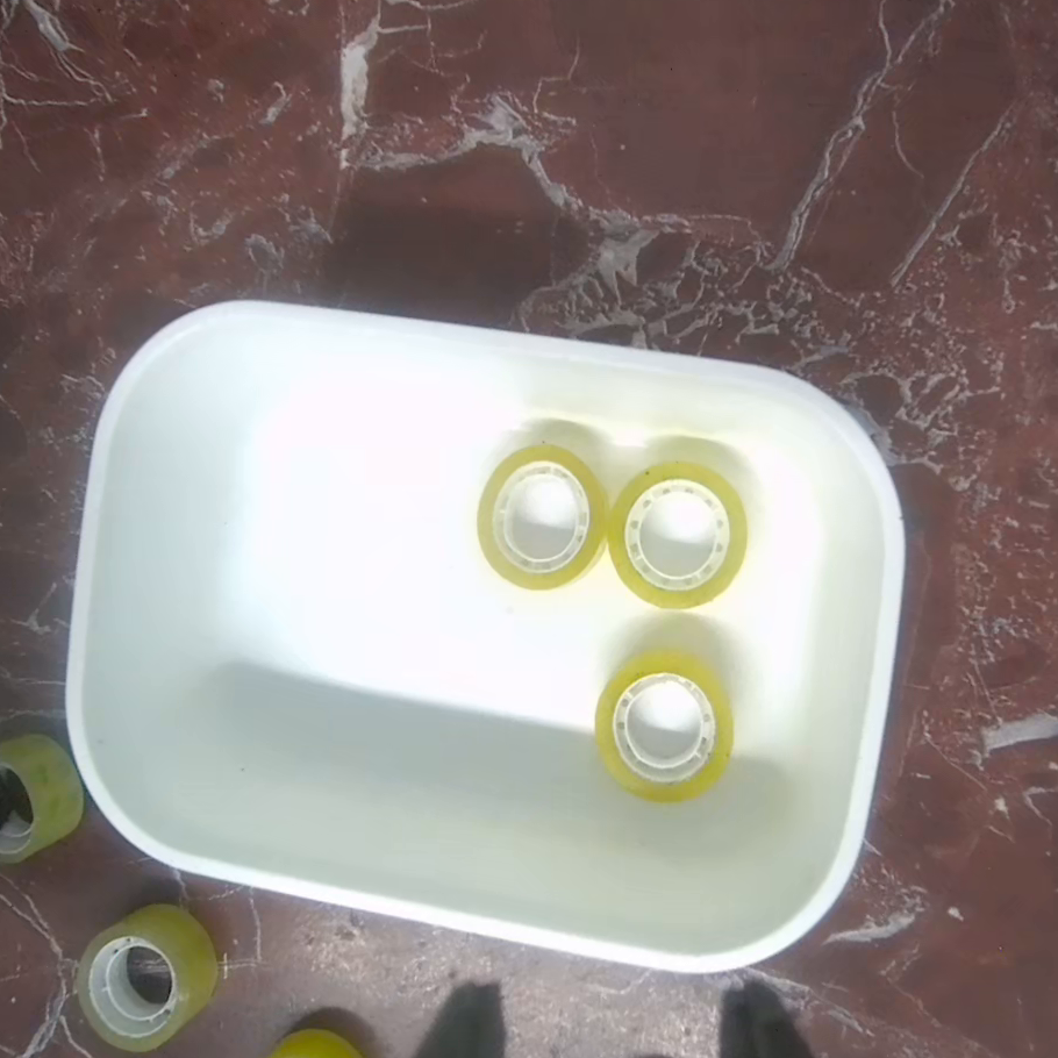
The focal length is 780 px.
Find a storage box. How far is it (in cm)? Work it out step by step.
Pixel: (90, 614)
Endpoints: (75, 581), (889, 692)
Apparent span = sqrt((889 - 75)^2 + (692 - 581)^2) = 822 px
Real span ≈ 24.6 cm
Depth = focal length * real span / apparent span = 780 * 24.6 / 822 = 23.3 cm
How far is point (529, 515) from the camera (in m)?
0.281
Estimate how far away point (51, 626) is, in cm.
31.4
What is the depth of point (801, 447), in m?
0.244
